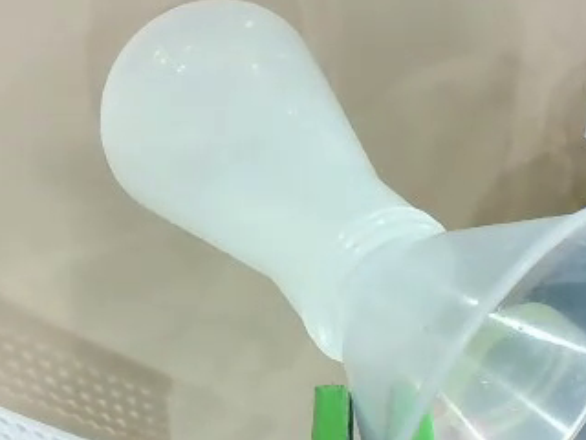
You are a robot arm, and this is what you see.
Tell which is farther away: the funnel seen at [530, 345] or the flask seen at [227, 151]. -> flask
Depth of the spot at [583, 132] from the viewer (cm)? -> 43.5
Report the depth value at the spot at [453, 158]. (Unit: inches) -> 15.6
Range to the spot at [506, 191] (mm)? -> 429
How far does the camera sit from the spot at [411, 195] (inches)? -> 15.5
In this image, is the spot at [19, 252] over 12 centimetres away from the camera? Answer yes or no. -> yes
